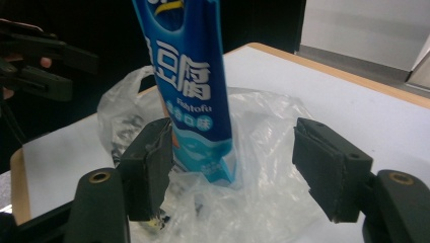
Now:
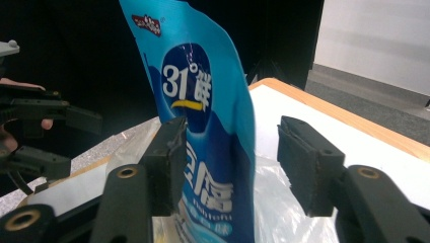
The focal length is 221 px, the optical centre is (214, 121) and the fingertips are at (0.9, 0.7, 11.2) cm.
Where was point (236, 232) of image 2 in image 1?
[216, 125]
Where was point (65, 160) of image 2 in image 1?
[67, 80]
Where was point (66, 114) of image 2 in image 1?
[64, 54]
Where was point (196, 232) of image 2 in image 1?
[181, 139]
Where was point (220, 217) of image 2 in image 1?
[201, 109]
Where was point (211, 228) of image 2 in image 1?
[194, 124]
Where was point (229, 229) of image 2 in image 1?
[210, 122]
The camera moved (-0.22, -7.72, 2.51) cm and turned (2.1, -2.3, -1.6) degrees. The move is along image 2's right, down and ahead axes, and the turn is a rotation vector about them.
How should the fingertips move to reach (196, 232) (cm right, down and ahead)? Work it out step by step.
In image 1: (181, 139)
Lens distortion: small
Corrected for the turn = (181, 139) rotated by (-2.1, 2.3, 1.6) degrees = (189, 146)
Parallax in y = 146 - 232 = -86 px
Pixels from centre = 146 - 121 = 25 px
Depth = (focal length × move down - pixels from centre × move ahead) / parallax = (221 × (-7.72) - 25 × 2.51) / (-86) = (-1706.12 - 62.75) / (-86) = -1768.87 / (-86) = 20.6 cm
Right of the camera = (x - centre x) × depth / focal length = (196 - 214) × 20.6 / 221 = -1.7 cm
Down from the camera = (y - centre y) × depth / focal length = (232 - 121) × 20.6 / 221 = 10.3 cm
From the fingertips = (right, down, depth) - fingertips = (-1.7, 10.3, 20.6) - (0.9, 0.7, 11.2) = (-2.6, 9.6, 9.4) cm
Would closing now pinch that exact spot? no
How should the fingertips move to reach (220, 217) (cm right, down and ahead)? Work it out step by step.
In image 1: (201, 109)
Lens distortion: small
Corrected for the turn = (201, 109) rotated by (-2.1, 2.3, 1.6) degrees = (210, 117)
Parallax in y = 117 - 217 = -100 px
Pixels from centre = 117 - 121 = -4 px
Depth = (focal length × move down - pixels from centre × move ahead) / parallax = (221 × (-7.72) - (-4) × 2.51) / (-100) = (-1706.12 - (-10.04)) / (-100) = -1696.08 / (-100) = 17.0 cm
Right of the camera = (x - centre x) × depth / focal length = (220 - 214) × 17.0 / 221 = 0.5 cm
Down from the camera = (y - centre y) × depth / focal length = (217 - 121) × 17.0 / 221 = 7.4 cm
From the fingertips = (right, down, depth) - fingertips = (0.5, 7.4, 17.0) - (0.9, 0.7, 11.2) = (-0.4, 6.7, 5.8) cm
Would closing now pinch that exact spot? no
